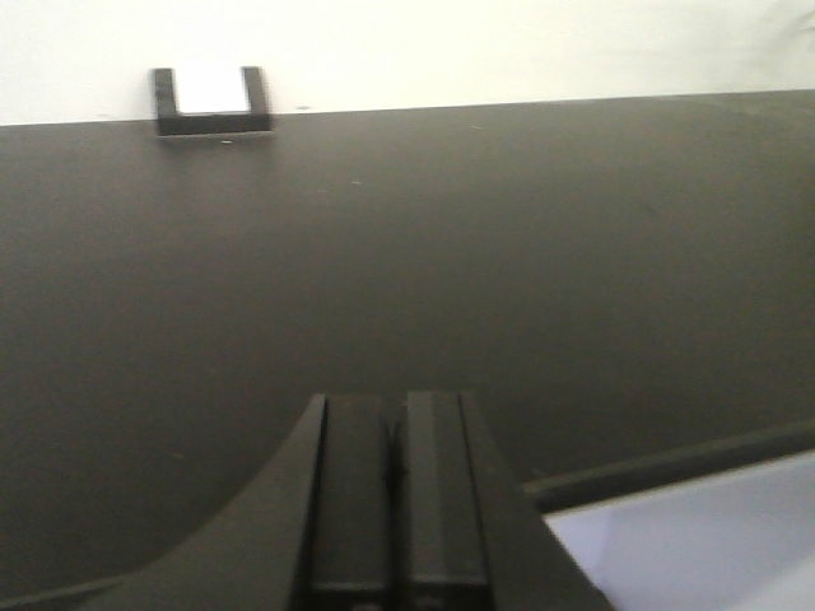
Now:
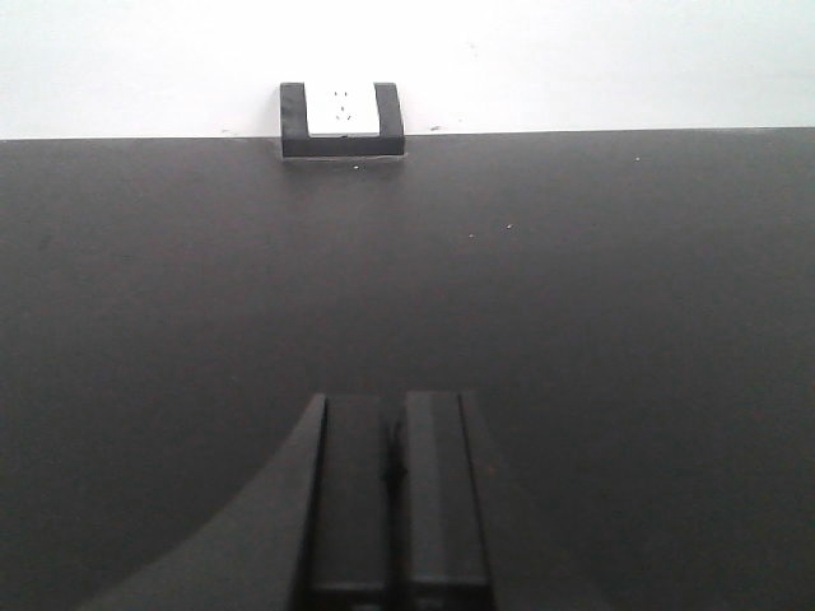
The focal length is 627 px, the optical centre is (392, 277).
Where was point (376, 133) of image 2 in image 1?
[245, 111]
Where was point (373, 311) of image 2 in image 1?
[229, 249]
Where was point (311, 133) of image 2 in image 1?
[183, 112]
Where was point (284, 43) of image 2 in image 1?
[152, 32]
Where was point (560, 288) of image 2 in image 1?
[391, 224]
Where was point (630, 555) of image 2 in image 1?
[404, 386]
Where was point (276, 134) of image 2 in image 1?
[152, 116]
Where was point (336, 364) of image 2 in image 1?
[193, 288]
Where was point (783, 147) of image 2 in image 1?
[602, 113]
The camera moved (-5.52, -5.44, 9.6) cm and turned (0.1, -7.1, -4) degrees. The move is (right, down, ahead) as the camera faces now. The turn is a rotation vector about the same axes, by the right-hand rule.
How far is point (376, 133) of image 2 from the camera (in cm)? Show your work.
Match in image 1: (245, 111)
Lens distortion: small
Without the rotation = (245, 111) rotated by (-0.1, 7.1, 4) degrees = (337, 108)
Disparity in x = 337 - 376 = -39 px
Pixels from centre = 337 - 392 = -55 px
Depth = (focal length * move right - pixels from centre * move ahead) / disparity = (627 * (-5.52) - (-55) * 9.6) / (-39) = (-3461.04 - (-528)) / (-39) = -2933.04 / (-39) = 75.2 cm
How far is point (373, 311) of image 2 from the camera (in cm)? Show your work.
Match in image 1: (229, 249)
Lens distortion: small
Without the rotation = (229, 249) rotated by (-0.1, 7.1, 4) degrees = (312, 242)
Disparity in y = 242 - 311 = -69 px
Pixels from centre = 242 - 277 = -35 px
Depth = (focal length * move down - pixels from centre * move ahead) / disparity = (627 * (-5.44) - (-35) * 9.6) / (-69) = (-3410.88 - (-336)) / (-69) = -3074.88 / (-69) = 44.6 cm
